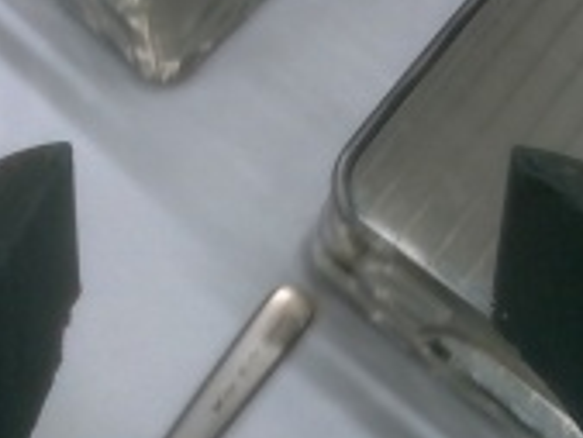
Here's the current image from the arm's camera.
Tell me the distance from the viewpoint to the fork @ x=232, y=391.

198 mm

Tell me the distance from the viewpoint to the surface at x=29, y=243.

78 mm

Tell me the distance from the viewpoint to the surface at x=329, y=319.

204 mm

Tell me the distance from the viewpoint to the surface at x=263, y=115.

213 mm

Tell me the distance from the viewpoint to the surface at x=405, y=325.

173 mm

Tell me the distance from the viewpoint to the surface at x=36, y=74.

210 mm

